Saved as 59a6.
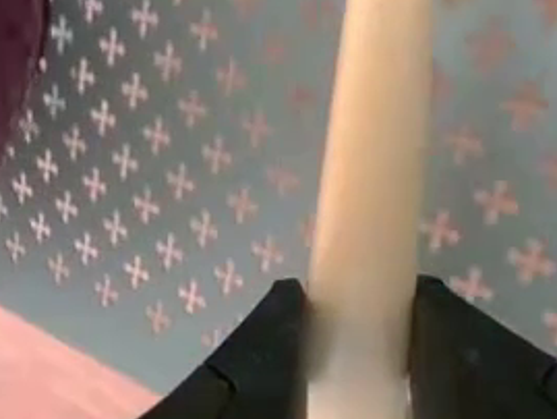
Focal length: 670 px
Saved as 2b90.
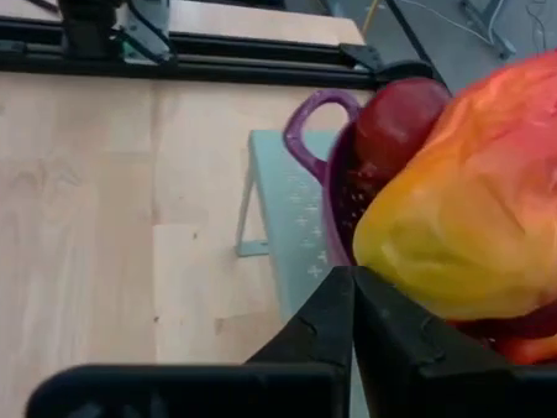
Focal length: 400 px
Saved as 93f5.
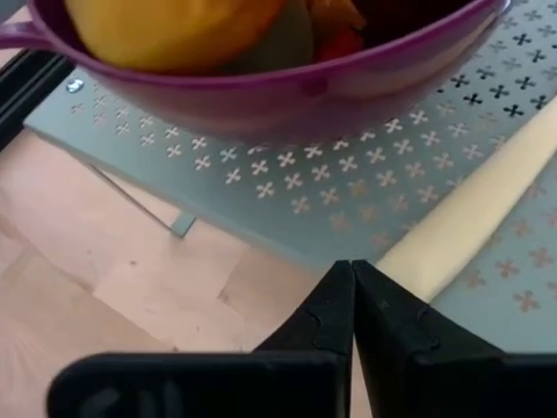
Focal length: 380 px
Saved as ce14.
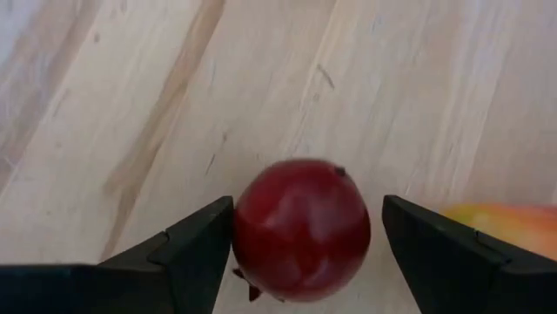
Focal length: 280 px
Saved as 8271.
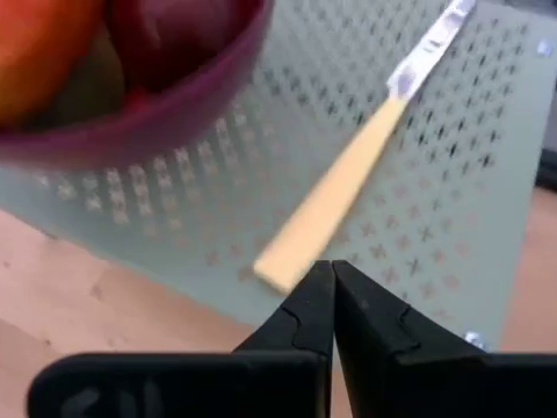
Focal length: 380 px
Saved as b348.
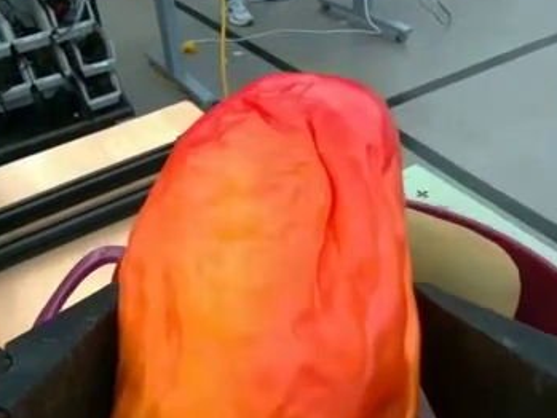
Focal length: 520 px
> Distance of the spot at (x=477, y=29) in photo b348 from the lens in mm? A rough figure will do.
2904 millimeters.
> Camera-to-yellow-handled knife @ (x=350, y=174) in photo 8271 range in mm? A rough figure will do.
Somewhere near 165 millimeters.
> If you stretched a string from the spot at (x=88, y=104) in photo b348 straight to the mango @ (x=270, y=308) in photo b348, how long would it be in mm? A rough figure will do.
Just about 2191 millimeters.
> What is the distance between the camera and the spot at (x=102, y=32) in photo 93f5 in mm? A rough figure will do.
80 millimeters or so.
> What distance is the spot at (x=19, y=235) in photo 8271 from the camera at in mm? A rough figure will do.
That's 336 millimeters.
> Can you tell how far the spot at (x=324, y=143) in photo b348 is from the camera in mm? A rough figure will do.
It's 99 millimeters away.
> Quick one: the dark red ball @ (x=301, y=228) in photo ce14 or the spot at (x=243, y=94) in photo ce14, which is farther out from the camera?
I think the spot at (x=243, y=94) in photo ce14.
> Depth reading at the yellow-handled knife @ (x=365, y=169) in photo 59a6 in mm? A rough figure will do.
Close to 92 millimeters.
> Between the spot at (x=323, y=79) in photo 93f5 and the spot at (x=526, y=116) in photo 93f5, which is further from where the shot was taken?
The spot at (x=526, y=116) in photo 93f5, it's more distant.
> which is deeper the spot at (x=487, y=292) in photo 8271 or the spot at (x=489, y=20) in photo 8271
Looks like the spot at (x=489, y=20) in photo 8271.
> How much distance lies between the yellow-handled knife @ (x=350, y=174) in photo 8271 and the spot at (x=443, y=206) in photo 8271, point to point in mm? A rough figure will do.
About 44 millimeters, straight-line.
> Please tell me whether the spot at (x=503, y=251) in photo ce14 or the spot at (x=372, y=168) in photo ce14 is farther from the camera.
The spot at (x=372, y=168) in photo ce14 is the more distant one.
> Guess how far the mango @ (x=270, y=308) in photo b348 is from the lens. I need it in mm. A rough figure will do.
The mango @ (x=270, y=308) in photo b348 sits about 82 millimeters away.
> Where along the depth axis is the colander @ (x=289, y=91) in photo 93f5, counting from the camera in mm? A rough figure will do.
Roughly 76 millimeters from the viewpoint.
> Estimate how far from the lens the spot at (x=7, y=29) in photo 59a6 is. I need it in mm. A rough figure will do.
Somewhere near 109 millimeters.
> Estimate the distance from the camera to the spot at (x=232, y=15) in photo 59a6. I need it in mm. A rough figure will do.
The camera is 130 millimeters from the spot at (x=232, y=15) in photo 59a6.
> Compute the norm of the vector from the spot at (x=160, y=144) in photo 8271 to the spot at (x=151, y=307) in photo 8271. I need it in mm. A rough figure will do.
roughly 204 millimeters
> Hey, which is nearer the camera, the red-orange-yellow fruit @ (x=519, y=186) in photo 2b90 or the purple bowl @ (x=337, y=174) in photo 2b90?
Going with the red-orange-yellow fruit.
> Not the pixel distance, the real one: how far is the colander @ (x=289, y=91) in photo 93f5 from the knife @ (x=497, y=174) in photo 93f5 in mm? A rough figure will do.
I get 90 millimeters.
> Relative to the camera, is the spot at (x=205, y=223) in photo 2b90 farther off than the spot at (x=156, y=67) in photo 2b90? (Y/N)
N
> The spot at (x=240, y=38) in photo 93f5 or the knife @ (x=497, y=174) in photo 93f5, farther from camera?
The knife @ (x=497, y=174) in photo 93f5, by depth.
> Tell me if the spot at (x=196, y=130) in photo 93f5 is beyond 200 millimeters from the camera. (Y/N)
N
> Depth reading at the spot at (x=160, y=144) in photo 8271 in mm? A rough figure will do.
140 millimeters, roughly.
